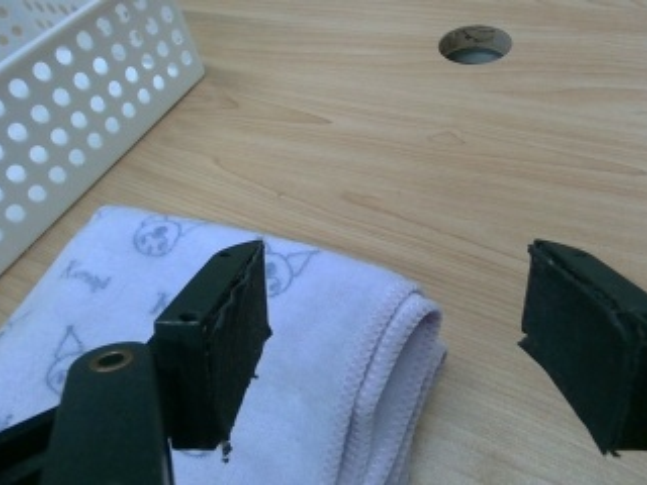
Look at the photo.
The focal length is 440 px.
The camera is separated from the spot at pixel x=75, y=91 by 9.8 in.
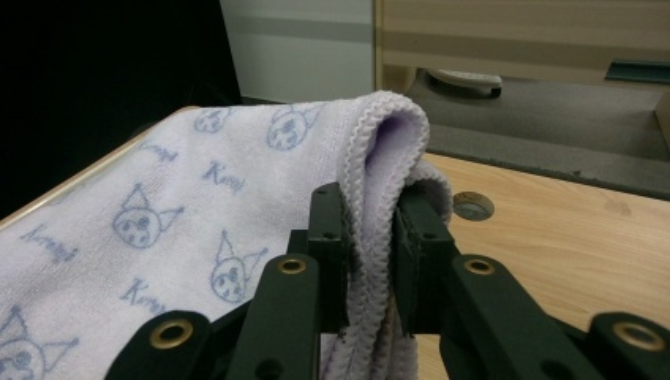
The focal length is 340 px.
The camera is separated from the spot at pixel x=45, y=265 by 5.0 in.
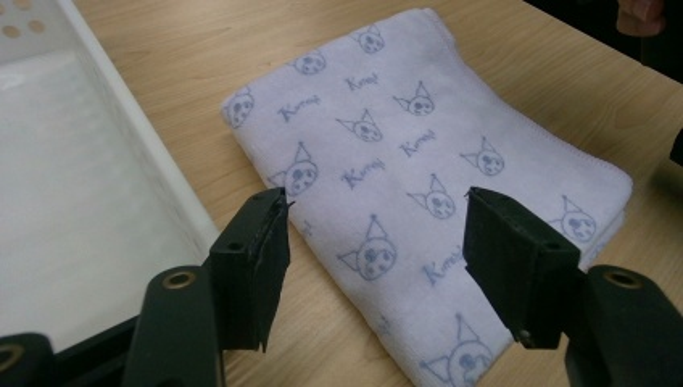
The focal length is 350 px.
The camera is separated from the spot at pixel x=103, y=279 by 6.6 in.
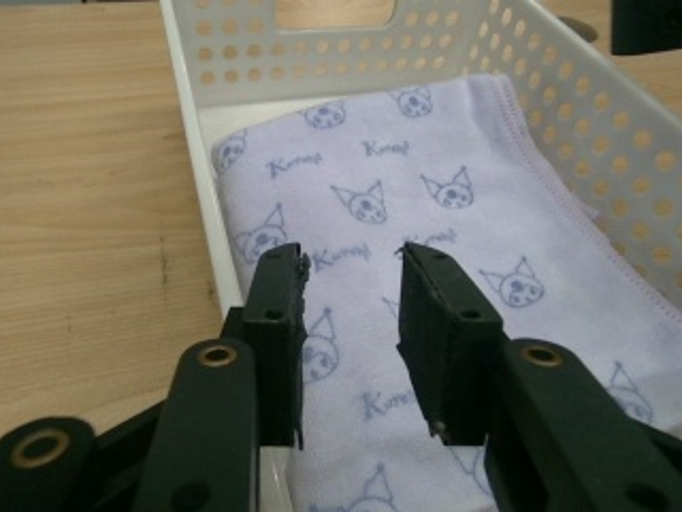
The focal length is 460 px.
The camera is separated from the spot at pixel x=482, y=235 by 9.0 in.
